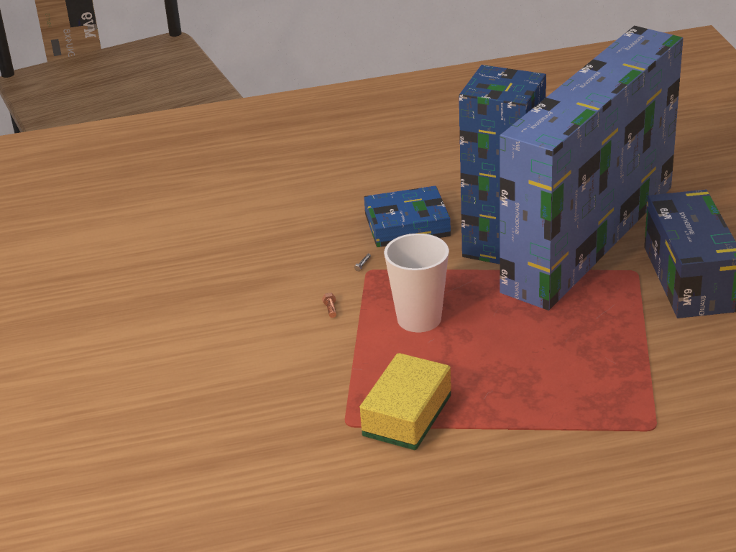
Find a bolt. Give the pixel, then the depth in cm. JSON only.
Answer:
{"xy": [330, 303], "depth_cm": 151.9}

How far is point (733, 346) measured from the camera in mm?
1439

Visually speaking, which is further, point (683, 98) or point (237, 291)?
point (683, 98)

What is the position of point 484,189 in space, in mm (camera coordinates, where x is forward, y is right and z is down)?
(1528, 123, -92)

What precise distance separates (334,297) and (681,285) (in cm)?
36.0

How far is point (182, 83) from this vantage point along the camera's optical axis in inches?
118.79

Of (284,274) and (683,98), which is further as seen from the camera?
(683,98)

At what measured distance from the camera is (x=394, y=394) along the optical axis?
134.6 cm

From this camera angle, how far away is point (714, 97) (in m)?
1.854

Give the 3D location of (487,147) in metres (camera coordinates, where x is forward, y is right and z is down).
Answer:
(1.497, 0.125, -0.134)

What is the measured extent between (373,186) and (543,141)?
1.184 ft

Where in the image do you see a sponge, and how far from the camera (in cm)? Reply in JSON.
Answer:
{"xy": [405, 401], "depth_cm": 133.8}

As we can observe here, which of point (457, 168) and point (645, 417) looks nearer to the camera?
point (645, 417)

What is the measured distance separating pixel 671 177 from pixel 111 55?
5.800ft

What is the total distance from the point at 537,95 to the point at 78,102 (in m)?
1.687

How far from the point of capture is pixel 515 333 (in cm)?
147.3

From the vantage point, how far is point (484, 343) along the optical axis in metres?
1.463

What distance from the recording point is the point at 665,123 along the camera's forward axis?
1604 millimetres

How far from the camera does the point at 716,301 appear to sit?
147.3 cm
